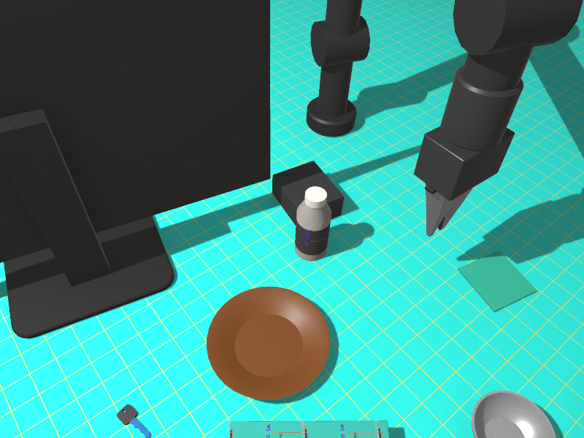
Query: What's the camera's distance to the key at x=131, y=419?
Result: 57.0 cm.
Query: Range to the plate at x=268, y=343?
Result: 63.9 cm.
Query: Is it the case that the bottle at x=312, y=225 lies farther from the camera than the monitor at x=120, y=140?
Result: Yes.
Query: Of point x=349, y=3 and point x=287, y=383, which sits deeper in the scene?
Result: Point x=349, y=3.
Query: Taking depth into account, what's the distance between the key at x=131, y=419 and the monitor at x=120, y=140?
Result: 33.2 cm.
Query: Compute the depth of point x=509, y=141 in camera coordinates.
Result: 55.4 cm.
